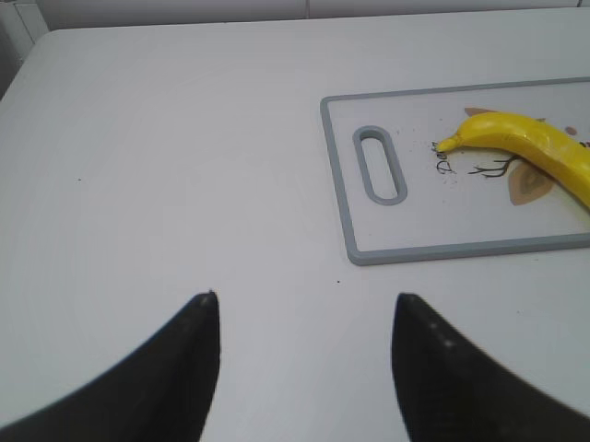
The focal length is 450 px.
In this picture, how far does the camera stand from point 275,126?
50.7cm

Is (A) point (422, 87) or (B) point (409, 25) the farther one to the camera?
(B) point (409, 25)

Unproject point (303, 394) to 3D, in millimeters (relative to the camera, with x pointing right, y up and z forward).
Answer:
(5, -133, 322)

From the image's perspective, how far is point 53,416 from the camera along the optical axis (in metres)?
0.066

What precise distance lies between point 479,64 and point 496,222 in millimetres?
254

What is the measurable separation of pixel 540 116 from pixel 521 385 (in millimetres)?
493

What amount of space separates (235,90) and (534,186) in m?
0.345

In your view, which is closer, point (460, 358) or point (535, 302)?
point (460, 358)

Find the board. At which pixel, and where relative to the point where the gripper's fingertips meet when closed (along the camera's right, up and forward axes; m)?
(343, 184), offset (0.043, 0.055, 0.320)

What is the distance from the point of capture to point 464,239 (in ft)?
1.301

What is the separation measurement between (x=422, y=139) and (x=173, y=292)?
29.2 cm

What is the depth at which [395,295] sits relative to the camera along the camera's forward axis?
0.371m

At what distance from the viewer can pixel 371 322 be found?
35.6 cm

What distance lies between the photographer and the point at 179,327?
3.81 inches

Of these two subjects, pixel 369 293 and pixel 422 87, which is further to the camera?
pixel 422 87

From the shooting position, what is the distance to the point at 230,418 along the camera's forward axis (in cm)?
31.4

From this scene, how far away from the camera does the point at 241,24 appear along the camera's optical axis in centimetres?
65.1

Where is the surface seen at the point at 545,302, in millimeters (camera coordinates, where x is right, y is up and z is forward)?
(198, -76, 364)
